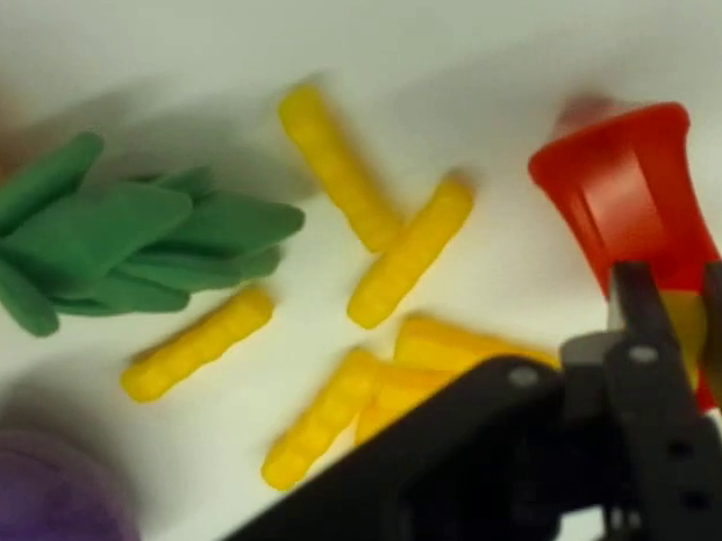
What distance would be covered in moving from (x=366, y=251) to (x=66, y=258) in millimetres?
85

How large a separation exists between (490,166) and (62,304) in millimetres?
127

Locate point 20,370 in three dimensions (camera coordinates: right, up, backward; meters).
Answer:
(-0.108, -0.032, -0.304)

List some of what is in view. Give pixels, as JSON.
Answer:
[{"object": "yellow stick", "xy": [687, 327]}]

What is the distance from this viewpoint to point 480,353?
0.270 metres

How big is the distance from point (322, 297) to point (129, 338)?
0.064 m

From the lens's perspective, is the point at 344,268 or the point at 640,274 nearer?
the point at 640,274

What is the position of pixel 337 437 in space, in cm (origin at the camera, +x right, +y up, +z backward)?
(-0.7, -5.4, -29.0)

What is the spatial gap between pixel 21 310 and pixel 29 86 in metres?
0.083

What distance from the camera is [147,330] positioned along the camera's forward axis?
0.959 feet

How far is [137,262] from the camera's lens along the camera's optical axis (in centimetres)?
23.4

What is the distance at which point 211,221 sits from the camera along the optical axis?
0.789ft

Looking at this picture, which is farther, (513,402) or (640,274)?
(640,274)

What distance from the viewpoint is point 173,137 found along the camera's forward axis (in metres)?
0.271

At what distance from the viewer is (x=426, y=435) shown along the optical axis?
0.109 metres

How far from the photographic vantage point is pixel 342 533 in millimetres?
95

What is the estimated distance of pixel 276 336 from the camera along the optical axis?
286 mm

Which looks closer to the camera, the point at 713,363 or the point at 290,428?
the point at 713,363
